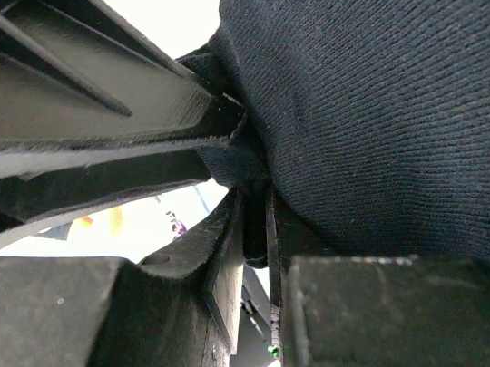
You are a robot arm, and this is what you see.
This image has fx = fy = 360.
Tell me the sideways offset of the plain black sock near (407, 95) relative to the end effector.
Answer: That's 3.1 centimeters to the right.
